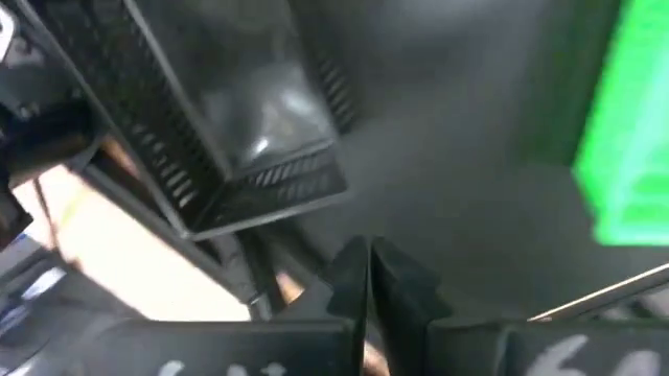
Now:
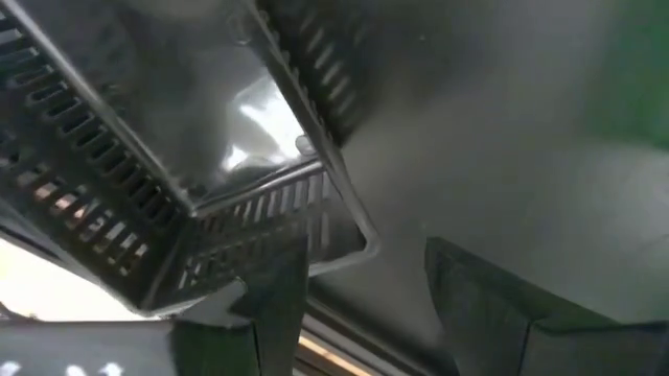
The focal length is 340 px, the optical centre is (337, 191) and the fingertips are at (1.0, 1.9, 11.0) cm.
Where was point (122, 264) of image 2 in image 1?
[181, 199]
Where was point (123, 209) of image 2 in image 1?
[186, 164]
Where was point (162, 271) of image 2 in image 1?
[205, 210]
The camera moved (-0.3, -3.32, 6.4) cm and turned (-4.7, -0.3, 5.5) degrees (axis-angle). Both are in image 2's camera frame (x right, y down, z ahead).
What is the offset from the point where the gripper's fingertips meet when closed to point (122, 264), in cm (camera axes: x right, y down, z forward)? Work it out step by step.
In image 1: (181, 199)
Lens distortion: small
With the camera's turn undone = (181, 199) rotated by (4.7, 0.3, -5.5) degrees = (183, 186)
Shift in y = 186 - 264 = -78 px
Pixels from centre = 186 - 191 = -5 px
Depth = (focal length × move down - pixels from centre × move ahead) / shift = (340 × (-3.32) - (-5) × 6.4) / (-78) = (-1128.8 - (-32)) / (-78) = -1096.8 / (-78) = 14.1 cm
Right of the camera = (x - centre x) × depth / focal length = (122 - 337) × 14.1 / 340 = -8.9 cm
Down from the camera = (y - centre y) × depth / focal length = (264 - 191) × 14.1 / 340 = 3.0 cm
From the fingertips = (right, down, depth) - fingertips = (-8.9, 3.0, 14.1) - (1.0, 1.9, 11.0) = (-9.9, 1.1, 3.1) cm
Between the fingers? no
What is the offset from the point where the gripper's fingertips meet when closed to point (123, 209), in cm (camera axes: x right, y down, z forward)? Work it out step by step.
In image 1: (186, 164)
Lens distortion: small
With the camera's turn undone = (186, 164) rotated by (4.7, 0.3, -5.5) degrees = (184, 151)
Shift in x = 184 - 123 = 61 px
Pixels from centre = 184 - 337 = -153 px
Depth = (focal length × move right - pixels from centre × move ahead) / shift = (340 × (-0.3) - (-153) × 6.4) / 61 = (-102 - (-979.2)) / 61 = 877.2 / 61 = 14.4 cm
Right of the camera = (x - centre x) × depth / focal length = (123 - 337) × 14.4 / 340 = -9.1 cm
Down from the camera = (y - centre y) × depth / focal length = (209 - 191) × 14.4 / 340 = 0.8 cm
From the fingertips = (right, down, depth) - fingertips = (-9.1, 0.8, 14.4) - (1.0, 1.9, 11.0) = (-10.1, -1.1, 3.4) cm
Between the fingers? no
